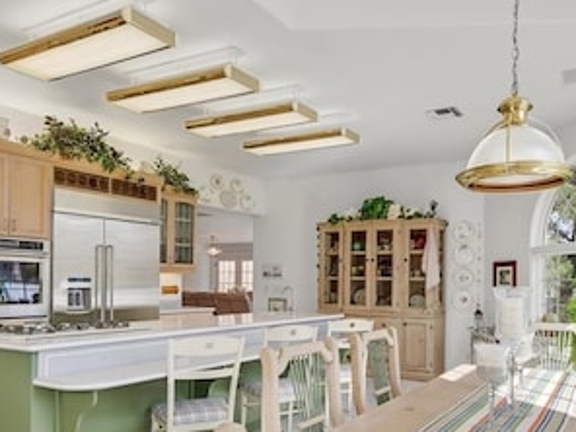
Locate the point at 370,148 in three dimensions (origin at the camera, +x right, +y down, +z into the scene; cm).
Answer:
(97, -73, 608)

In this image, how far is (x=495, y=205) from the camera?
19.2 feet

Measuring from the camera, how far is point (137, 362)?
3.28 meters

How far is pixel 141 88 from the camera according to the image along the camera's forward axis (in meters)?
3.87

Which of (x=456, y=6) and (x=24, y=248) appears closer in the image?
(x=456, y=6)

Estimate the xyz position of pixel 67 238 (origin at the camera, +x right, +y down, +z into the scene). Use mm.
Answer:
(-1928, 239, 5134)

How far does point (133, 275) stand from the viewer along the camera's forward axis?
5554 millimetres

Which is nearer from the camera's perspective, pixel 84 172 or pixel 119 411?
pixel 119 411

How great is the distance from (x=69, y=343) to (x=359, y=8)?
2491 millimetres

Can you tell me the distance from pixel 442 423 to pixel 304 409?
0.73 meters

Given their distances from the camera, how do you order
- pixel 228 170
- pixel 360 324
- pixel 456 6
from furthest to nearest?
pixel 228 170
pixel 360 324
pixel 456 6

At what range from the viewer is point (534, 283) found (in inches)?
207

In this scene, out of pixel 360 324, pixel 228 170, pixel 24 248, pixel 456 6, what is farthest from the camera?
pixel 228 170

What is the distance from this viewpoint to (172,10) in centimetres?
325

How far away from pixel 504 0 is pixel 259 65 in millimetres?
1673

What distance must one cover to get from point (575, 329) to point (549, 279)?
237 cm

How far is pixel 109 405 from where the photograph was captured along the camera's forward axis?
10.4 ft

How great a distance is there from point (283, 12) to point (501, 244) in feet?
12.1

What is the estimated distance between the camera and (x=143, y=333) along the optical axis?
3295 millimetres

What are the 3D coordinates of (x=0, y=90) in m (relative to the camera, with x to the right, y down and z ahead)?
(-2.26, -0.96, 4.84)

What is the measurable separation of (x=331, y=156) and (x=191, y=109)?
75.7 inches

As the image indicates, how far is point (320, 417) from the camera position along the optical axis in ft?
7.50

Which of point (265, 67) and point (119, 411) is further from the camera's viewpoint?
point (265, 67)
